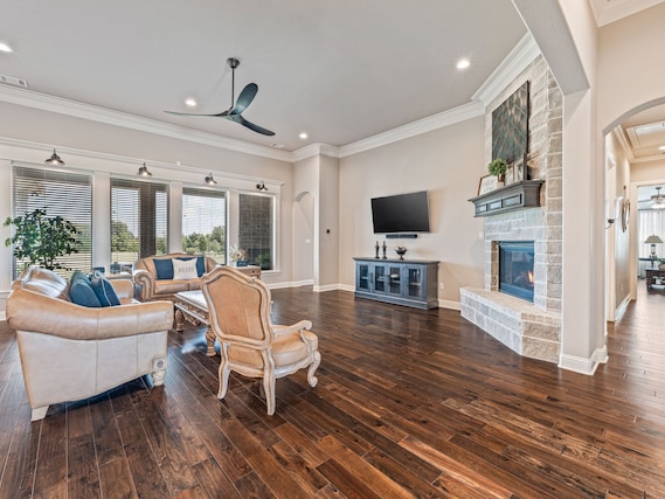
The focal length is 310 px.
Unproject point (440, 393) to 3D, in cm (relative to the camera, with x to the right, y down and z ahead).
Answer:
(85, 114, 247)

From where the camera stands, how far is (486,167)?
491 centimetres

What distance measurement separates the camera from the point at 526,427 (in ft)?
6.57

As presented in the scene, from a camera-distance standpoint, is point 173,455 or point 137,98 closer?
point 173,455

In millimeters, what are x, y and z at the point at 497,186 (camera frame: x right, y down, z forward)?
(2243, -860, 4219)

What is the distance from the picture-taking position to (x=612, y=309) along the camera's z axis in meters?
4.57

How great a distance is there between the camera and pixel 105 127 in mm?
5436

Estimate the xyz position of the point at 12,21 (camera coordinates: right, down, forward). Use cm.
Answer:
(-328, -233, 318)

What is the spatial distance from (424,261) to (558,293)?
8.40ft

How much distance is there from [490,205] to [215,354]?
12.9 feet

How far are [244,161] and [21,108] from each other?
365 centimetres

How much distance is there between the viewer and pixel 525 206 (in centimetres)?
337

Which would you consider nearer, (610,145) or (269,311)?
(269,311)

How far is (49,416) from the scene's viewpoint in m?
2.14

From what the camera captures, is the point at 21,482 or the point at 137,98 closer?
the point at 21,482

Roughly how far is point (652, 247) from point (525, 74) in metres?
12.3

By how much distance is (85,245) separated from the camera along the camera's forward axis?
17.2ft

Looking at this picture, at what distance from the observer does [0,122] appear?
458cm

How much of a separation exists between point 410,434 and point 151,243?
19.0 feet

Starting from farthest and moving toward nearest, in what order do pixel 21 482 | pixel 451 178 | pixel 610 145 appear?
pixel 451 178
pixel 610 145
pixel 21 482

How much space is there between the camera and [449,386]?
8.49 feet

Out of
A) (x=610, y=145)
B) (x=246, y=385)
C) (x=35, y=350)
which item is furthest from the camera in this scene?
(x=610, y=145)

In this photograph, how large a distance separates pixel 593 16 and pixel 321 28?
2521 millimetres
